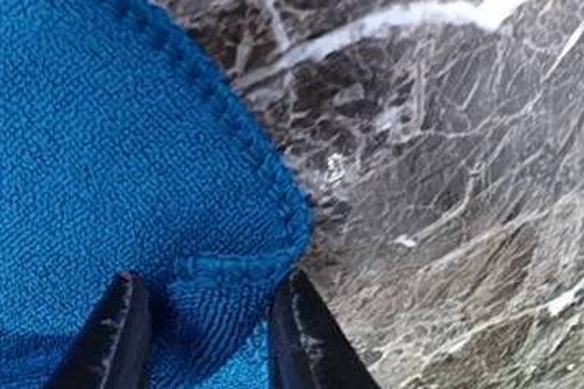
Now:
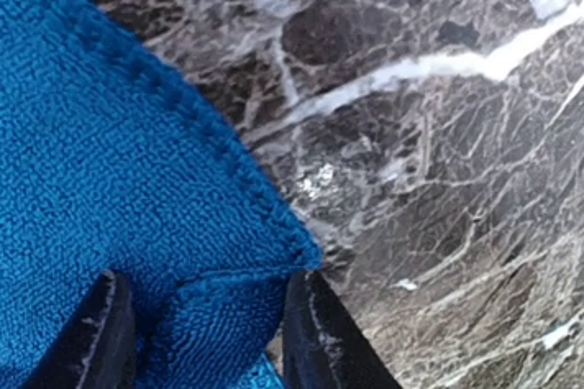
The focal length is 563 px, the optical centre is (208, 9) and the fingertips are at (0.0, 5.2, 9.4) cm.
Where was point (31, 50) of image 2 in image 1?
out of view
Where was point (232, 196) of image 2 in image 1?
[218, 139]
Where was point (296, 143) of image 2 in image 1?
[288, 89]
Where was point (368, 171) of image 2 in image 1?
[362, 119]
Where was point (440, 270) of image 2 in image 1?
[439, 226]
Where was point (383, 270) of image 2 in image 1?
[380, 224]
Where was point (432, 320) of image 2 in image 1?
[432, 280]
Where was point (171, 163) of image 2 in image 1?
[158, 103]
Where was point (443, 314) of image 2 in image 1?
[444, 274]
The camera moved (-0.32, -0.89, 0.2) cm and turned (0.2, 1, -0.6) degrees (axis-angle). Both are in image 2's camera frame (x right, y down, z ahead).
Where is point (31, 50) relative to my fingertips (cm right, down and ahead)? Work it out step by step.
In image 1: out of view, so can't triangulate
Estimated depth ≈ 8.6 cm
Right of the camera = (x - centre x) × depth / focal length = (31 - 208) × 8.6 / 563 = -2.7 cm
Down from the camera = (y - centre y) × depth / focal length = (50 - 9) × 8.6 / 563 = 0.6 cm
From the fingertips = (right, down, depth) - fingertips = (-2.7, 0.6, 8.6) - (0.0, 5.2, 9.4) = (-2.7, -4.6, -0.8) cm
If I closed now, would that point be between the fingertips? no
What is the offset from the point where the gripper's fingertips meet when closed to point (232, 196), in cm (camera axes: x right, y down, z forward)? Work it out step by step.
In image 1: (218, 139)
Lens distortion: small
Corrected for the turn = (218, 139) rotated by (-0.2, -1, 0.6) degrees = (207, 141)
Disparity in y = 141 - 196 = -55 px
Pixels from centre = 141 - 9 = 132 px
Depth = (focal length × move down - pixels from centre × move ahead) / disparity = (563 × (-0.89) - 132 × 0.2) / (-55) = (-501.07 - 26.4) / (-55) = -527.47 / (-55) = 9.6 cm
Right of the camera = (x - centre x) × depth / focal length = (232 - 208) × 9.6 / 563 = 0.4 cm
Down from the camera = (y - centre y) × depth / focal length = (196 - 9) × 9.6 / 563 = 3.2 cm
From the fingertips = (right, down, depth) - fingertips = (0.4, 3.2, 9.6) - (0.0, 5.2, 9.4) = (0.4, -2.0, 0.2) cm
If I closed now, would that point be between the fingertips? maybe
